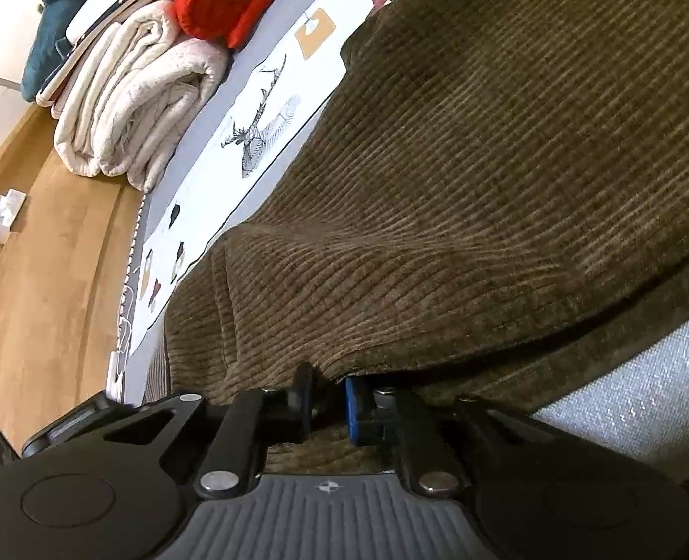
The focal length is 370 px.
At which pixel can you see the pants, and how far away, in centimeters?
[508,175], 15.2 centimeters

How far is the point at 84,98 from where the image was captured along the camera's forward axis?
78.4 cm

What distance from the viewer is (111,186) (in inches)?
41.10

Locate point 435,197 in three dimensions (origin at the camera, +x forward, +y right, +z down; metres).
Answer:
(0.182, 0.046, -0.042)

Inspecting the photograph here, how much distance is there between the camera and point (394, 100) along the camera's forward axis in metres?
0.217

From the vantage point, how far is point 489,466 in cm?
6.1

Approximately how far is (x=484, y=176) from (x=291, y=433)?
5.46 inches

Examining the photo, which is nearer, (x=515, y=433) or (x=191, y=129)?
(x=515, y=433)

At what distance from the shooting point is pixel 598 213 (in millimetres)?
120

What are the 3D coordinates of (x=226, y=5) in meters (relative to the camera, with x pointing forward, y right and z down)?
(0.669, -0.269, -0.649)

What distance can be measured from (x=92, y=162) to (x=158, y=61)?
44.0 cm

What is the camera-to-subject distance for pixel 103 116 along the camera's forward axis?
2.685ft

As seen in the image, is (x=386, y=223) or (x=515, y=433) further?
(x=386, y=223)

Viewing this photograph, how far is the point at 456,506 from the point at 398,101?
0.735 feet

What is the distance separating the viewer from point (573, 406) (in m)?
0.108

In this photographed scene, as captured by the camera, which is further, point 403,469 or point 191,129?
point 191,129

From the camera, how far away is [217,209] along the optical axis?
497 mm

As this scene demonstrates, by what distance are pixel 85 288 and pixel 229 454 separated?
103.9cm
